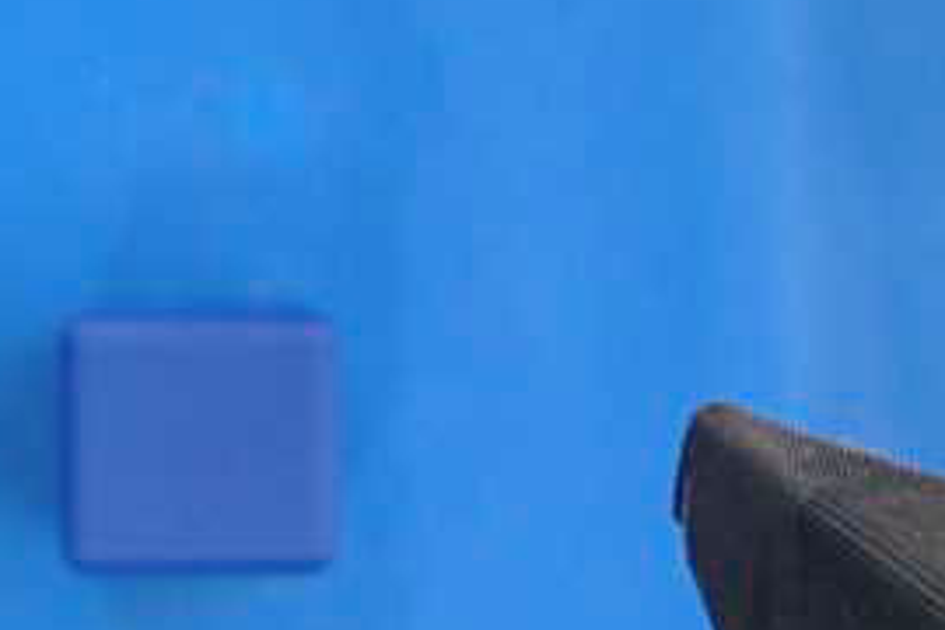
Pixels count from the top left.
<question>Tell me if the blue block near (204, 442) would slide into a 70 mm opening without touching the sides. Return a boolean.</question>
<answer>true</answer>
